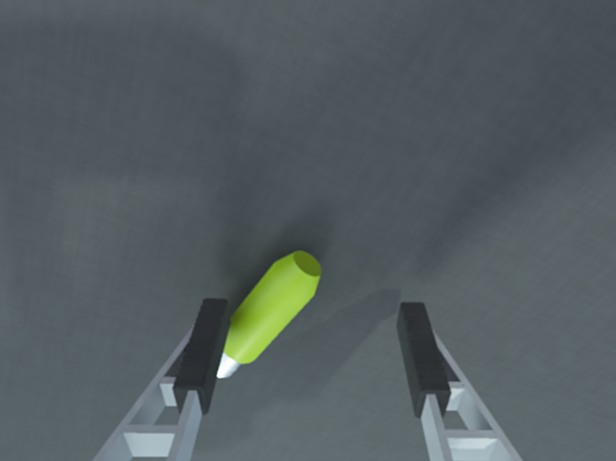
Tell me the distance from the viewpoint to the surface at (371, 145).
Answer: approx. 10 cm
How far does the surface at (368, 396) lie from the point of view of this shot?
Answer: approx. 16 cm
Can you see whether the surface at (77, 23) or the plug at (269, 308) is farther from the camera?
Answer: the plug at (269, 308)
Estimate the camera's range to the surface at (263, 269).
Answer: approx. 12 cm
If I'm looking through this camera, how far away is the surface at (239, 168)?
Answer: approx. 11 cm
What's the depth of the surface at (586, 19) in this frame?
Answer: approx. 9 cm
